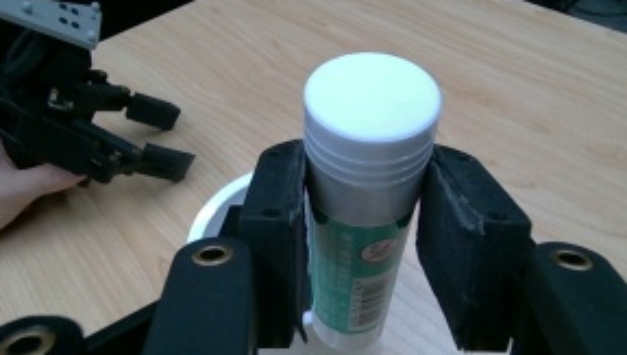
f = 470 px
> For this image, determine the depth of the small tube seen at 366,192.
The distance between the lens and the small tube seen at 366,192 is 8.8 cm.
> What is the depth separation between the spot at pixel 207,223 and the spot at pixel 401,273, the farther of the two?
Behind the spot at pixel 207,223, at a greater camera distance, sits the spot at pixel 401,273, by 8.1 cm.
> is the spot at pixel 103,144 more distant from the lens than the spot at pixel 151,51
no
> Is the distance from the camera to the spot at pixel 262,192 smaller than the distance from the camera to the spot at pixel 249,308?
no
> In this picture, how far from the camera is the spot at pixel 447,260?
From where the picture was taken, the spot at pixel 447,260 is about 8.5 cm away.
> In the actual world, the spot at pixel 262,192 is how far from the small tube seen at 366,192?
The estimated distance from the small tube seen at 366,192 to the spot at pixel 262,192 is 2.0 cm.
> Between the spot at pixel 447,260 and the spot at pixel 249,308, how far is it?
Measured point to point, the spot at pixel 249,308 and the spot at pixel 447,260 are 4.0 cm apart.
